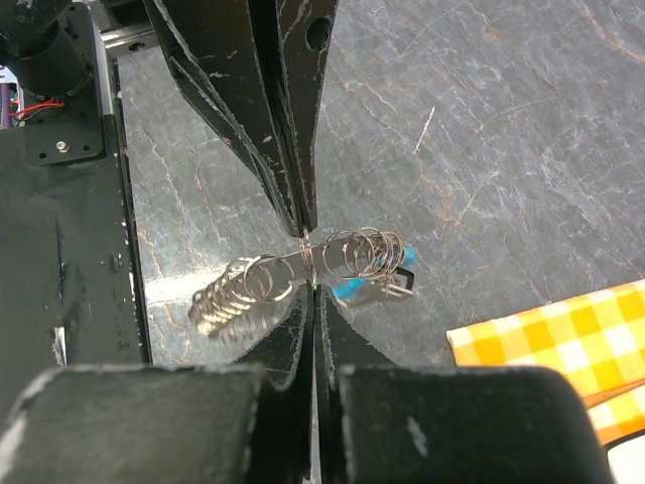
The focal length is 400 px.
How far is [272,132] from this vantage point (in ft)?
0.403

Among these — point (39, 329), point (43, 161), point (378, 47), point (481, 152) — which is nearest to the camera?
point (39, 329)

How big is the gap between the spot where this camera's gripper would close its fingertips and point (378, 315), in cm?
22.5

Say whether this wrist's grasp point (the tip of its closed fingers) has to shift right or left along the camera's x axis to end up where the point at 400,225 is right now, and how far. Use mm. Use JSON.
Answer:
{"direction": "right", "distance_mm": 81}

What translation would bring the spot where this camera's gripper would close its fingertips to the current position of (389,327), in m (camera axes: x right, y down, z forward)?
(0.065, 0.056, 0.211)

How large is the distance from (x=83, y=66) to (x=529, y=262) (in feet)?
1.614

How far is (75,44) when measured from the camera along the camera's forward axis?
41.4cm

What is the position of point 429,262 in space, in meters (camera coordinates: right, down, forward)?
(0.106, 0.019, 0.382)

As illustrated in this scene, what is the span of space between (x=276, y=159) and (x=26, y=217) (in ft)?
1.140

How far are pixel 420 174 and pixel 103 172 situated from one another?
319 mm

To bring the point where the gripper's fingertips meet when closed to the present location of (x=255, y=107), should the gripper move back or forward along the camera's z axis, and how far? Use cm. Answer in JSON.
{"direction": "back", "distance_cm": 3.4}

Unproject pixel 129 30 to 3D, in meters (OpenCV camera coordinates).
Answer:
(-0.067, -0.075, 0.137)

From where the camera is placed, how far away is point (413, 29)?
0.472 meters

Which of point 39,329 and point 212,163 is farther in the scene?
point 212,163

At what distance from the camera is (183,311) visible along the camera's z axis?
0.351m

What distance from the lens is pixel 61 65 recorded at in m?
0.369

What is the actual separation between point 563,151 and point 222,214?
14.83 inches

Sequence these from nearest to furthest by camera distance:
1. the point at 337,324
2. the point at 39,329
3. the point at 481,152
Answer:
1. the point at 337,324
2. the point at 39,329
3. the point at 481,152

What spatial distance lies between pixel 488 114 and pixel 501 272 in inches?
7.23

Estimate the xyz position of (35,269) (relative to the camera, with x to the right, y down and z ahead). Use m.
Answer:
(-0.254, 0.024, 0.348)

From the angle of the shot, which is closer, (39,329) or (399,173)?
(39,329)

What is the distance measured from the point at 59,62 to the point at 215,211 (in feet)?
0.655

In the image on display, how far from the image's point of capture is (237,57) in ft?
0.334

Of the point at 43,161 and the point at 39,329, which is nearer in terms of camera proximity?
the point at 39,329

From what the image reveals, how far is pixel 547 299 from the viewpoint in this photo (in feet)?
1.244

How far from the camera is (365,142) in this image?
41.8 cm

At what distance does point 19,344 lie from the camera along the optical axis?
32.8cm
